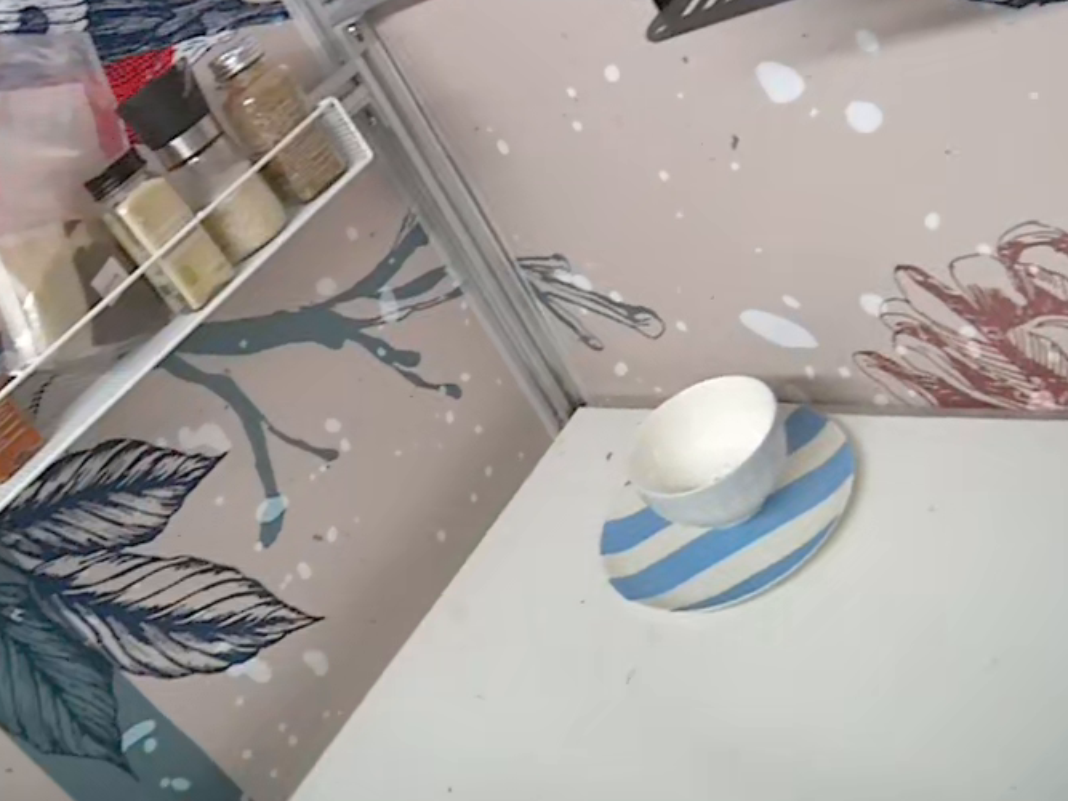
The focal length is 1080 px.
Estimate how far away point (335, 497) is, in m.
0.948
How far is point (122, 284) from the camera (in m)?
0.711
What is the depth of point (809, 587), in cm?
71.6
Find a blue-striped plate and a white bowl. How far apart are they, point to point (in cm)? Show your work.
Blue-striped plate: pixel (671, 564), depth ≈ 79.3 cm
White bowl: pixel (703, 463), depth ≈ 81.5 cm
Offset in the image plane ≈ 7.4 cm
Depth offset = 81.5 − 79.3 = 2.2 cm
Straight-line distance = √(offset in the image plane² + depth offset²) = √(7.4² + 2.2²) = 7.7 cm
